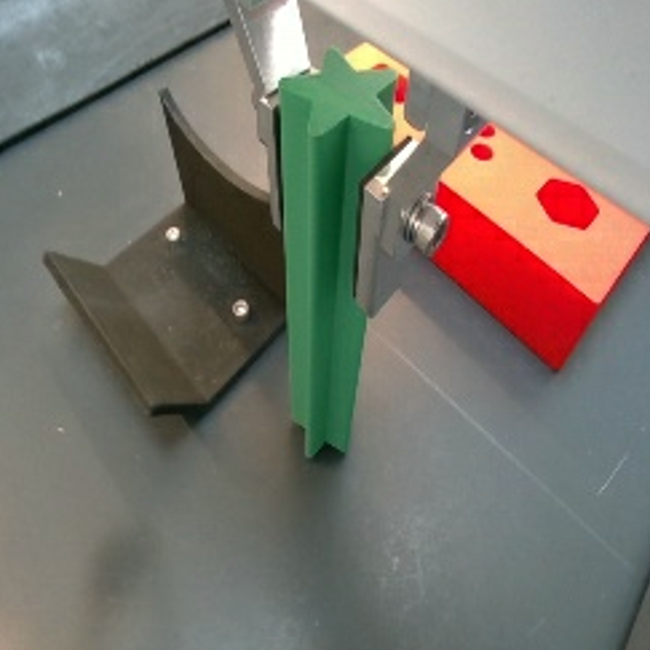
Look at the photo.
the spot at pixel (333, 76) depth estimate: 13.0cm
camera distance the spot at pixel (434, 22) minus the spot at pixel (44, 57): -30.0cm
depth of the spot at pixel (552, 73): 6.5cm
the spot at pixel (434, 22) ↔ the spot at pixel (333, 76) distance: 6.0cm
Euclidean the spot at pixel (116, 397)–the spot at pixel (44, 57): 28.5cm
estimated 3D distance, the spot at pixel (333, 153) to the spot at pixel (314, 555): 15.0cm
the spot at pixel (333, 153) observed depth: 12.2cm
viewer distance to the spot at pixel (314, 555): 20.6cm
